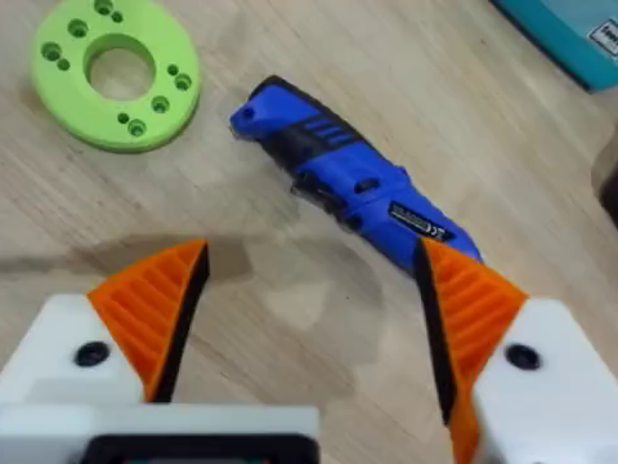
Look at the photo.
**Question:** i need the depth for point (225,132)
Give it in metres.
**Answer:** 0.30 m

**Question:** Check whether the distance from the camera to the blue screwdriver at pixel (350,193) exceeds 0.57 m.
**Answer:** No

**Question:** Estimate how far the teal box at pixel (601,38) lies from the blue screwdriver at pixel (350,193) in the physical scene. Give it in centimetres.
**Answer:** 25 cm

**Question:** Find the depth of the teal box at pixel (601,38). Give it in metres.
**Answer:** 0.37 m

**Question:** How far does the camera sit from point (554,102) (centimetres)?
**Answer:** 40 cm

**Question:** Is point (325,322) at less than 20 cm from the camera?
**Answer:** No

